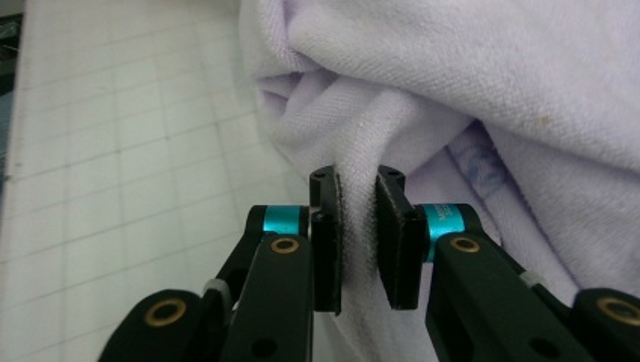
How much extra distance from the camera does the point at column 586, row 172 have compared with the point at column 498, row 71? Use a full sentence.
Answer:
In this image, the point at column 586, row 172 is behind the point at column 498, row 71 by roughly 2.5 cm.
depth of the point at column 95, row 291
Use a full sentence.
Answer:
The z-distance from the camera to the point at column 95, row 291 is 12.7 cm.
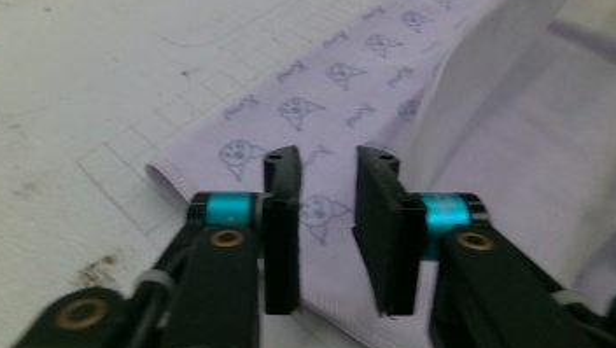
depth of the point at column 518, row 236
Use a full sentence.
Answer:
The z-distance from the camera to the point at column 518, row 236 is 21.9 cm.
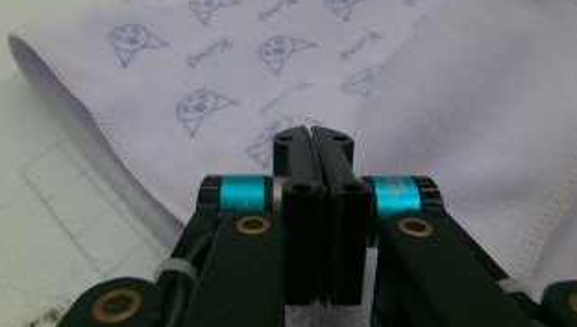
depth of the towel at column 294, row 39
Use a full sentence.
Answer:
The z-distance from the camera to the towel at column 294, row 39 is 21.8 cm.
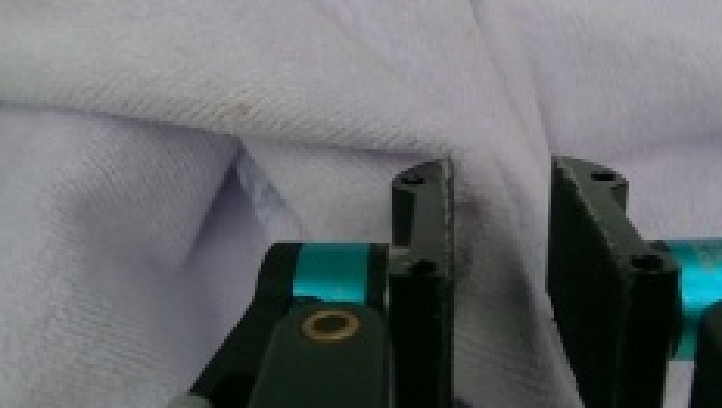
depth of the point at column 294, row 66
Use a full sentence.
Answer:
The z-distance from the camera to the point at column 294, row 66 is 12.5 cm.
